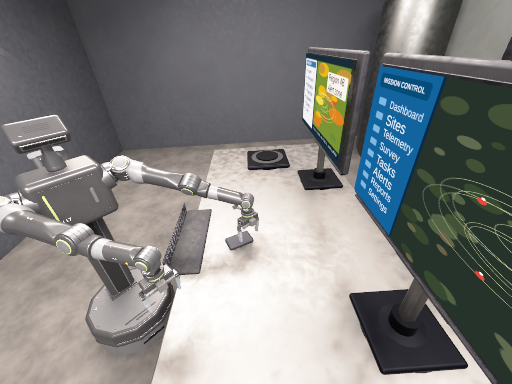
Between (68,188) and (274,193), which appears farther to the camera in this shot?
(274,193)

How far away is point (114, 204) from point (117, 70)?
12.151 ft

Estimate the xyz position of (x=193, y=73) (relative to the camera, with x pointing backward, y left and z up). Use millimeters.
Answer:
(-3888, 1040, 1972)

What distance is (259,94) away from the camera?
161.86 inches

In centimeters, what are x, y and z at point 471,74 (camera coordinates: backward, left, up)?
(-48.8, -45.0, 24.5)

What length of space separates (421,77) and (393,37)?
2886 mm

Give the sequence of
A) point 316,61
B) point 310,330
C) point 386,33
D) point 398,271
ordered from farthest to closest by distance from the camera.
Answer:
1. point 386,33
2. point 316,61
3. point 398,271
4. point 310,330

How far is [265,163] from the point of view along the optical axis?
77.97 inches

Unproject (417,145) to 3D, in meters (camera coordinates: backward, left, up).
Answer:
(-0.633, -0.438, 0.126)

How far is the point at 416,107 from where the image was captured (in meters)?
0.628

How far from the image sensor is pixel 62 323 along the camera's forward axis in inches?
66.83

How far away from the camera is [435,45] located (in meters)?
2.632

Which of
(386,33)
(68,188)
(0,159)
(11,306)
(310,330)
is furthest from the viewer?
(386,33)

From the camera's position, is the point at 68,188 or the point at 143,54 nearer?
the point at 68,188

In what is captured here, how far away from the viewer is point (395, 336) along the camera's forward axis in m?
0.810

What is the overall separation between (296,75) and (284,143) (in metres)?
1.168

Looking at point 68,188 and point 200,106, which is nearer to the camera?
point 68,188

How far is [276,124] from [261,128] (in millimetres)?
292

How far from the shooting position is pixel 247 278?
107.4 cm

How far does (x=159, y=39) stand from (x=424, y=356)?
455.0 centimetres

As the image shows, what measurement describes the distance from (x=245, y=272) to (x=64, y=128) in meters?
0.960

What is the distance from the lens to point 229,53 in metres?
3.758

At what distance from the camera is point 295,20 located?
356.4 centimetres
